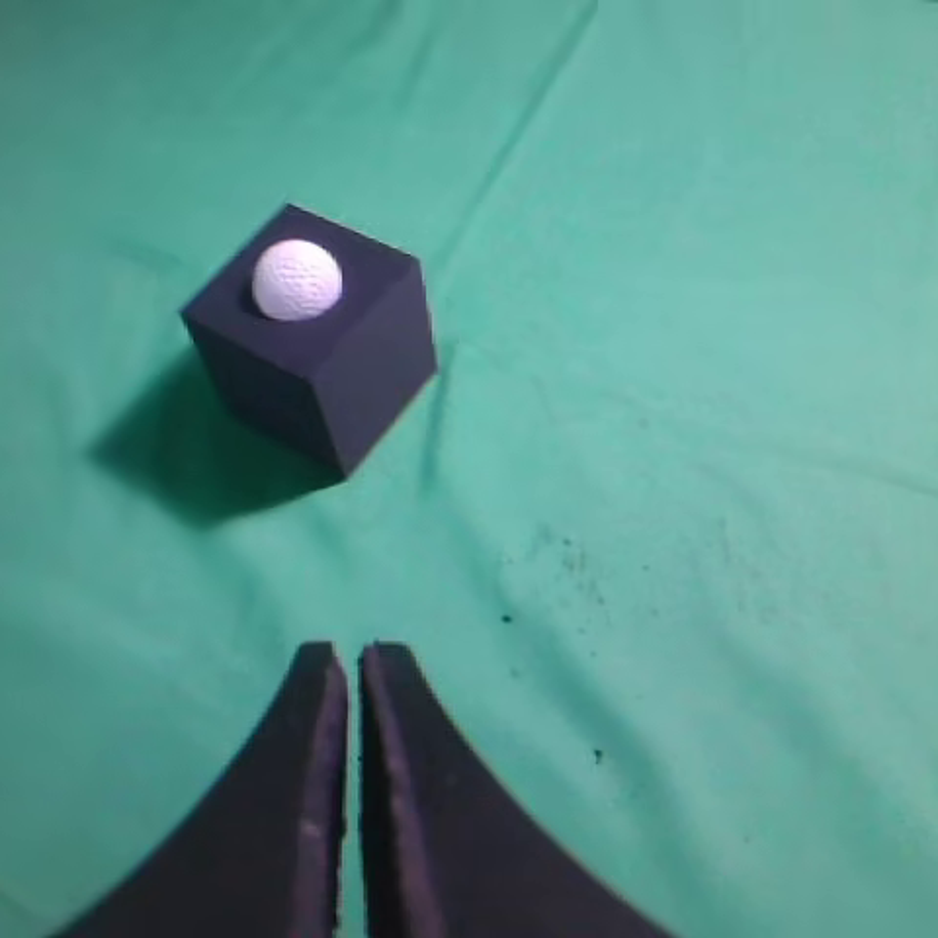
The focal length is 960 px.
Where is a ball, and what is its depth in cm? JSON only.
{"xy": [298, 276], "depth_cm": 42.3}
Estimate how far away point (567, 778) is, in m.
0.371
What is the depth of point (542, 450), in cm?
45.8
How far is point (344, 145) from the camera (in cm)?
61.8
